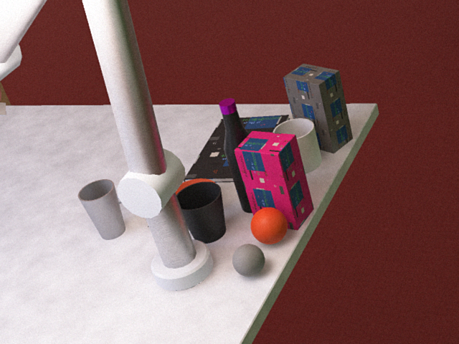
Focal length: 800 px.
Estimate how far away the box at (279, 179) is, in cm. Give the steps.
True size ≈ 11.3 cm
Edge pixels: (245, 188), (305, 173)
Apparent size = sqrt((305 - 245)^2 + (188 - 173)^2) = 62 px
Depth = focal length * true size / apparent size = 800 * 11.3 / 62 = 145.8 cm
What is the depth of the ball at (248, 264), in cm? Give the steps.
True size ≈ 5.5 cm
Edge pixels: (248, 244), (248, 276)
Apparent size = 276 - 244 = 32 px
Depth = focal length * true size / apparent size = 800 * 5.5 / 32 = 137.5 cm
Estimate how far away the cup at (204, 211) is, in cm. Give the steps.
True size ≈ 11.7 cm
Edge pixels: (195, 183), (215, 241)
Apparent size = sqrt((215 - 195)^2 + (241 - 183)^2) = 61 px
Depth = focal length * true size / apparent size = 800 * 11.7 / 61 = 153.4 cm
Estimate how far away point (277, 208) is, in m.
1.456
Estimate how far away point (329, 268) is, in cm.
281.1
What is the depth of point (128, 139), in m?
1.261
